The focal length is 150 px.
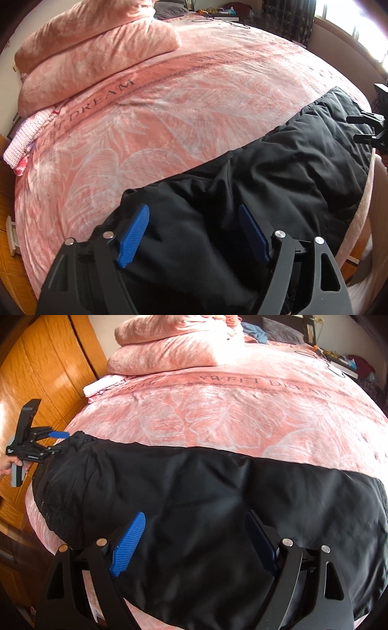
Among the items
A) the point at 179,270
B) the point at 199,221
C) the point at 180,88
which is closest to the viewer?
the point at 179,270

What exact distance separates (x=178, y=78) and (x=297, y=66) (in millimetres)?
456

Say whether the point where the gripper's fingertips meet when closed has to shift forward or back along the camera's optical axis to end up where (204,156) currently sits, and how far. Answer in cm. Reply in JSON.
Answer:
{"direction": "forward", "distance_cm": 7.8}

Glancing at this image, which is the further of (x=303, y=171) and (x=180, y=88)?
(x=180, y=88)

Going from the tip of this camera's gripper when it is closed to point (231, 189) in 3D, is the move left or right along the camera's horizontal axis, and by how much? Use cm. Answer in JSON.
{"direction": "right", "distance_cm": 4.0}

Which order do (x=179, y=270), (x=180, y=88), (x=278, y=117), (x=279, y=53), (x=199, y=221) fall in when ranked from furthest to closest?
(x=279, y=53) → (x=180, y=88) → (x=278, y=117) → (x=199, y=221) → (x=179, y=270)

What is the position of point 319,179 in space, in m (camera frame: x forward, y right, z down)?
(0.137, 0.159, 0.019)

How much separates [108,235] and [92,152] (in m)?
0.220

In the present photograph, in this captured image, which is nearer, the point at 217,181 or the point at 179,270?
the point at 179,270

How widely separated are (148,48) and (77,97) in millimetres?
278

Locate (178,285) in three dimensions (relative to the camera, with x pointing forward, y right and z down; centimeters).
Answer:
(9.7, -1.3, 10.5)

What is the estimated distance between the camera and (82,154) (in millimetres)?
228

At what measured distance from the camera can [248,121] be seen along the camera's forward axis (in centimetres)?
23.3

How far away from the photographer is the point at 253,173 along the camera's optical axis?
155 mm

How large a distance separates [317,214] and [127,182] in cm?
25.1

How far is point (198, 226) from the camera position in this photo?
0.444 feet

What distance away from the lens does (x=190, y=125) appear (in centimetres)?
23.5

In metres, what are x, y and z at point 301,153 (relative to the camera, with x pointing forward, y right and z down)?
(0.151, 0.135, -0.014)

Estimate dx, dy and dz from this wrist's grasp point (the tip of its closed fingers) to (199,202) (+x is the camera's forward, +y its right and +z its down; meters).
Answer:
(0.022, 0.007, 0.005)

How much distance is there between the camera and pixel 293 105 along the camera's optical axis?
25.3 cm

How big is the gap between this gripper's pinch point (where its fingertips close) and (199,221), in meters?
0.024

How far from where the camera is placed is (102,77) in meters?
0.341

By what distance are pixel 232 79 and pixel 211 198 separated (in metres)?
0.278

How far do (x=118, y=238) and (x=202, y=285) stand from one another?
0.085 meters

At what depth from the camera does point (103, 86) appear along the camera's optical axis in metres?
0.335

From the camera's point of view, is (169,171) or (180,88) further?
(180,88)

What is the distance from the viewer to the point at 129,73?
34.6cm
